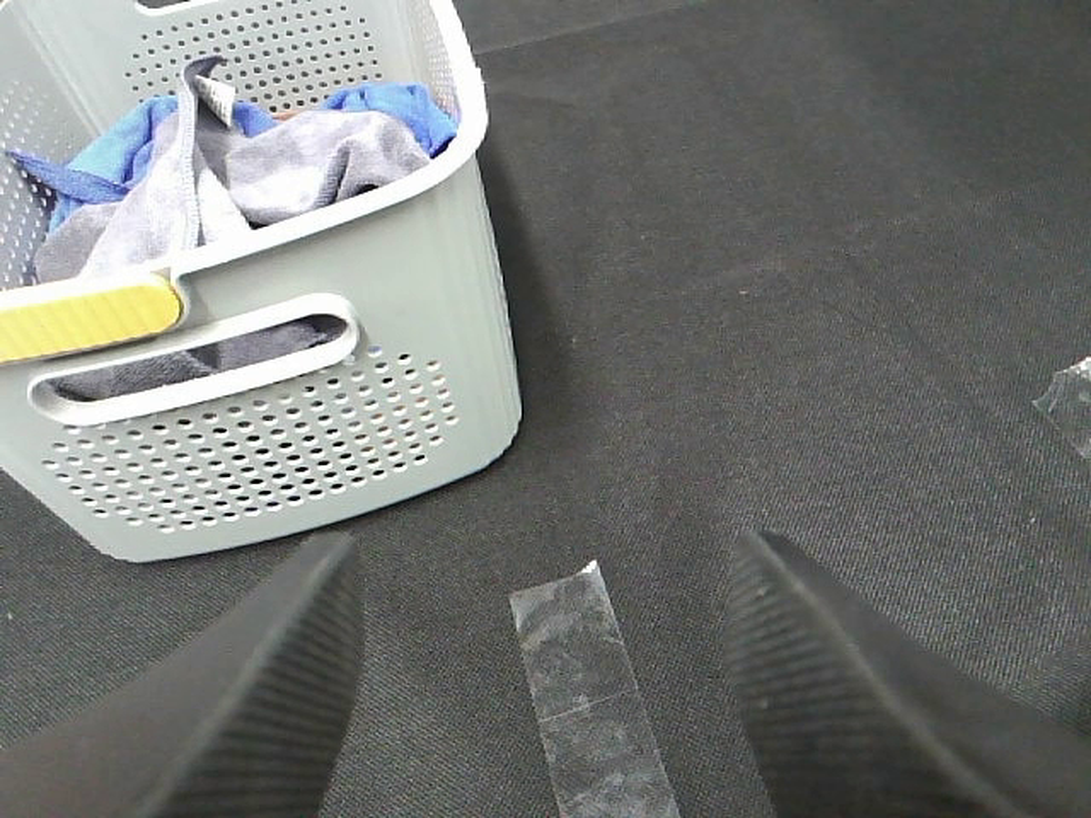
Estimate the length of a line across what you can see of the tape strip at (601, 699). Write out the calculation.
Actual size ≈ 4.5 cm
Edges: (537, 721), (637, 688)
Size in the image = √((637 - 537)² + (721 - 688)²) = 105 px
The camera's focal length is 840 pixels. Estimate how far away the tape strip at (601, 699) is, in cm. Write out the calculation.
Distance = focal length · actual size / size in the image = 840 · 4.5 / 105 = 36.0 cm
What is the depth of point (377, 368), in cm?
35.1
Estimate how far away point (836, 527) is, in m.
0.40
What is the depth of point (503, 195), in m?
0.60
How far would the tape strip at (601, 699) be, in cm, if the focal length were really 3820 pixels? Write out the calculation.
Distance = focal length · actual size / size in the image = 3820 · 4.5 / 105 = 163.7 cm
